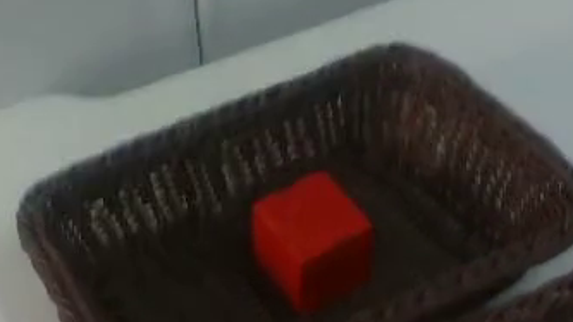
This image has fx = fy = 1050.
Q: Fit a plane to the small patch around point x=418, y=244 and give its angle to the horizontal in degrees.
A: 1
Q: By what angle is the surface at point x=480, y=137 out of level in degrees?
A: 68
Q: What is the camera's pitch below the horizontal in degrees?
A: 43
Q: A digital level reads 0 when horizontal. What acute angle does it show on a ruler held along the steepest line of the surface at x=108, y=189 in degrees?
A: 72
